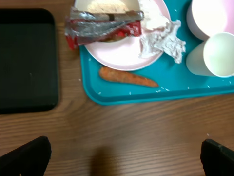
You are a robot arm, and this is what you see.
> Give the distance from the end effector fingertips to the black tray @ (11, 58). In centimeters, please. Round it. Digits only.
32
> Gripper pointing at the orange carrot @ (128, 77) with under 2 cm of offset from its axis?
no
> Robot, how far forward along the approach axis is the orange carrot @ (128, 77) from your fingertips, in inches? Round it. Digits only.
9
